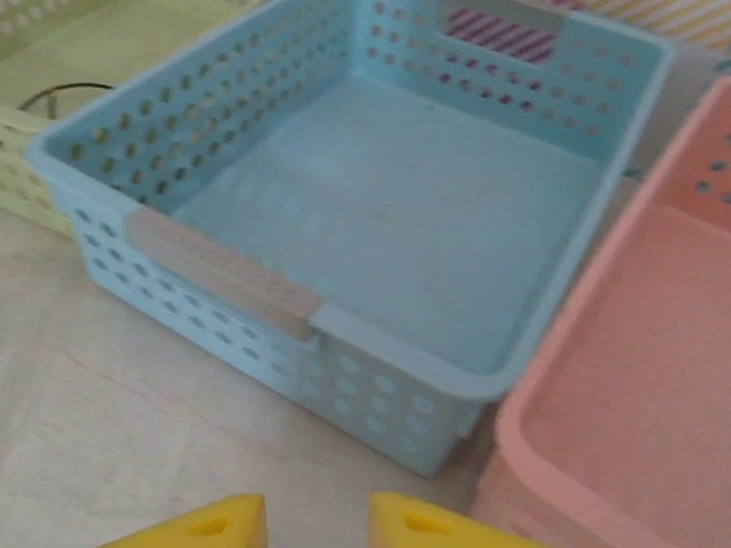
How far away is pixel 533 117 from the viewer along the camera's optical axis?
41.9 cm

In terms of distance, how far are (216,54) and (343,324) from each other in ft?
0.637

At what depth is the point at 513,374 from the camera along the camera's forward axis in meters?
0.186

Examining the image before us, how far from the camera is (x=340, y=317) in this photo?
19.2cm

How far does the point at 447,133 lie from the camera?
1.376ft

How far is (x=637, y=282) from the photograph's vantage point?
0.340 m

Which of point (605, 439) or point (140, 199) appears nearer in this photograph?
point (605, 439)

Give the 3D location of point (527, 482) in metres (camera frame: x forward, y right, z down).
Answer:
(0.161, 0.042, 0.055)

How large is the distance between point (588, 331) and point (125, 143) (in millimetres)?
244

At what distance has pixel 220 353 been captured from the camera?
0.869 feet

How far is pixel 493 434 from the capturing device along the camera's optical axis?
0.262m

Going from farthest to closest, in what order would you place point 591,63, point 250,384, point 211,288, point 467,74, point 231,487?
point 467,74 > point 591,63 > point 250,384 > point 231,487 > point 211,288

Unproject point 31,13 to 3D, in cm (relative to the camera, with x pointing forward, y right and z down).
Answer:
(43.6, -25.0, -19.6)

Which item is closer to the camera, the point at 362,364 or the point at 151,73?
the point at 362,364

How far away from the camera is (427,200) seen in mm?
367

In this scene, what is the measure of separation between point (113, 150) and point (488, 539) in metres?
0.256

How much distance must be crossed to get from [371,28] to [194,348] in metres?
0.275

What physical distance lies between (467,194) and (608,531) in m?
0.248

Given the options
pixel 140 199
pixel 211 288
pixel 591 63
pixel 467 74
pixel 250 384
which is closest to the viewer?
pixel 211 288

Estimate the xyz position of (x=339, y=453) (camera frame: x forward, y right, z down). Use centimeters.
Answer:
(24.9, -1.1, 7.5)

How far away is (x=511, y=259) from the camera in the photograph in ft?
1.115

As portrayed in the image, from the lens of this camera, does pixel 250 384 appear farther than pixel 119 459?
Yes

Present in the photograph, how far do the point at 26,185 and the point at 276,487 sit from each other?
19.7 centimetres
